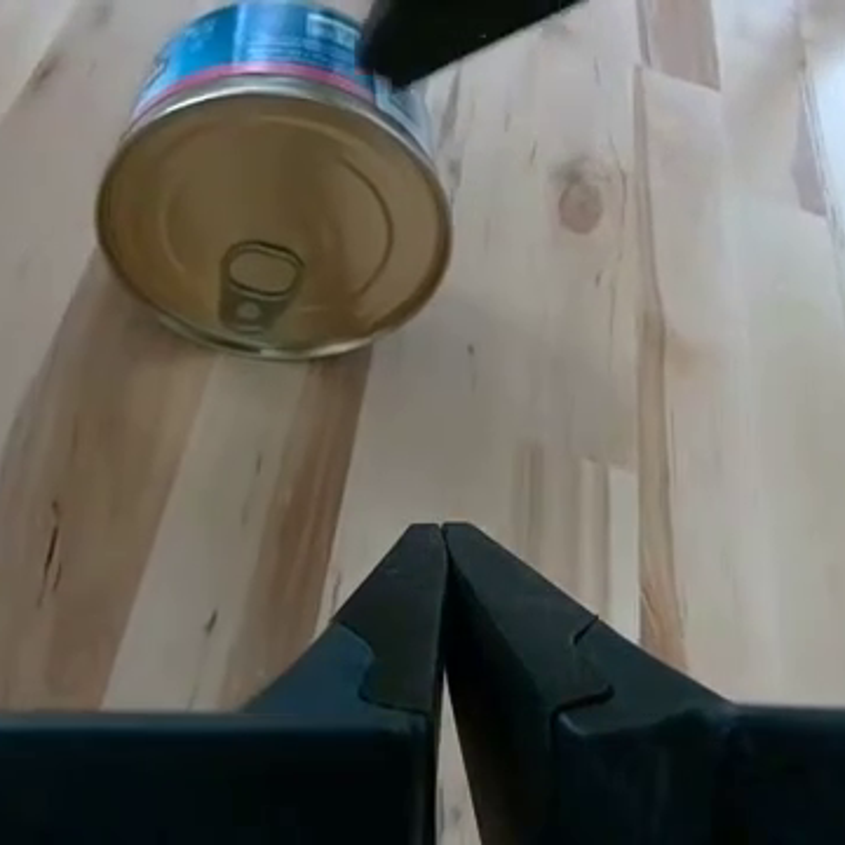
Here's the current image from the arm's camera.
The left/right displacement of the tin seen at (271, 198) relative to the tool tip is 35 millimeters left.
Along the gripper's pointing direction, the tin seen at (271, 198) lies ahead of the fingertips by 89 millimeters.
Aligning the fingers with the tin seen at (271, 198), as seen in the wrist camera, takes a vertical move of 45 millimeters up.
